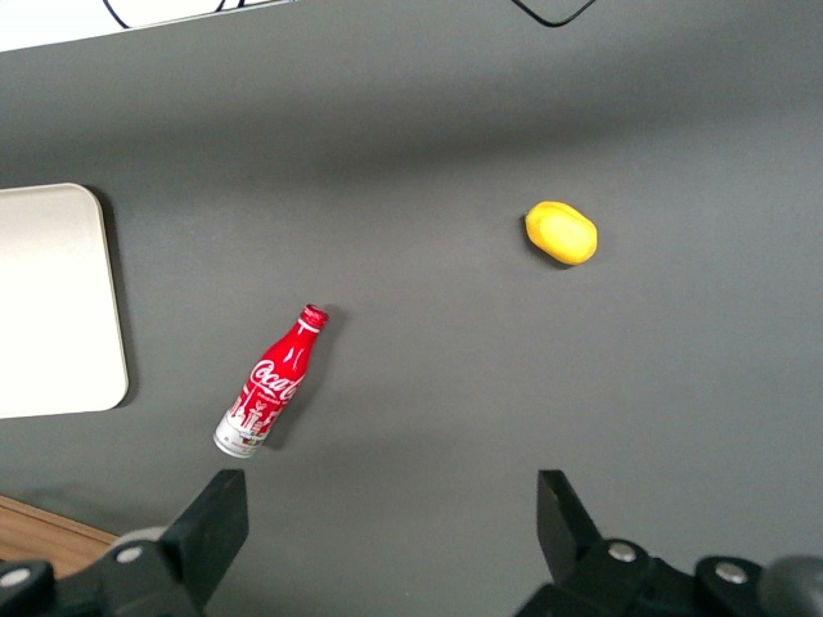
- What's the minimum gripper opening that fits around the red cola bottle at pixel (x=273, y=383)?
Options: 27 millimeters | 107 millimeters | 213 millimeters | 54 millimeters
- 54 millimeters
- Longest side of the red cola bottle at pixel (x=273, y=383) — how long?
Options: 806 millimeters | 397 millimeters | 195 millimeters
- 195 millimeters
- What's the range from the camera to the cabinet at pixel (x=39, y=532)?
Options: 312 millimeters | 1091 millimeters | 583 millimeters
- 583 millimeters
